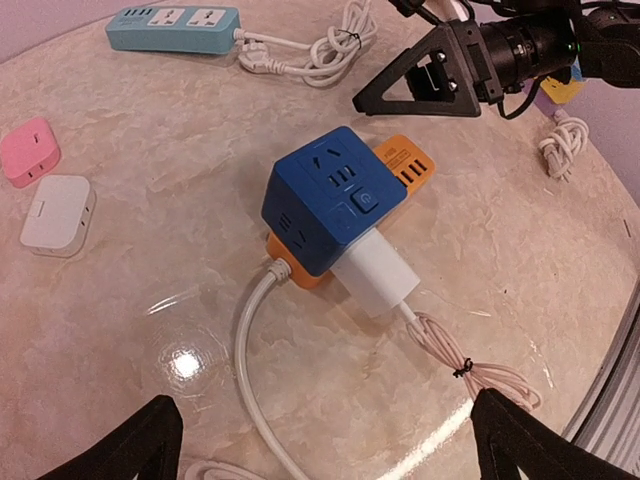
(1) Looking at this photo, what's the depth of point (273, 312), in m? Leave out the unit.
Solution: 0.244
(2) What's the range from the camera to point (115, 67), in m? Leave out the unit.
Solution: 0.315
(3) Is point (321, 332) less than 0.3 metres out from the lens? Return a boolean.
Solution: True
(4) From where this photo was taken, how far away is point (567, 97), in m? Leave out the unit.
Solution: 0.432
